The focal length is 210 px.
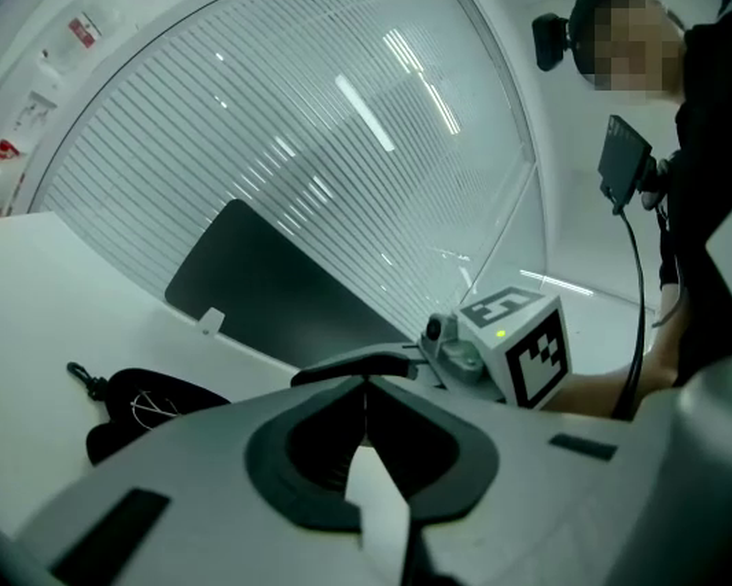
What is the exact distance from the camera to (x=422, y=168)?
1.784ft

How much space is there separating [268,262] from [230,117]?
0.928ft

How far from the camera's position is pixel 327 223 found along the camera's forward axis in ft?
1.489

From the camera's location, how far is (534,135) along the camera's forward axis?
84.3cm

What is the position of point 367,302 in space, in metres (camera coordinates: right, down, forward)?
(0.004, 0.027, 0.580)

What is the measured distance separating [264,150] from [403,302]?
21.80 inches

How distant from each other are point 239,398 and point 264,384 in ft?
0.258

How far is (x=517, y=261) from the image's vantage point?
114.2cm

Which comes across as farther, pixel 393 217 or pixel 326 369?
pixel 393 217

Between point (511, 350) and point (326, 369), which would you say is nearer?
point (511, 350)

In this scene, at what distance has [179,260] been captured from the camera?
291 millimetres

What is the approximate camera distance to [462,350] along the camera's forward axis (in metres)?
0.130

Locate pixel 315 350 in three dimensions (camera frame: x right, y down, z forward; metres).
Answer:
(-0.124, 0.142, 0.493)

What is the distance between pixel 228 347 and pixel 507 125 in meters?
1.412

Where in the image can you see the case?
(144, 409)

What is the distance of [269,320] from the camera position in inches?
15.88

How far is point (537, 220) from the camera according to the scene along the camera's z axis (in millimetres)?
1221

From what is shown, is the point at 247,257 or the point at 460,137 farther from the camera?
the point at 460,137
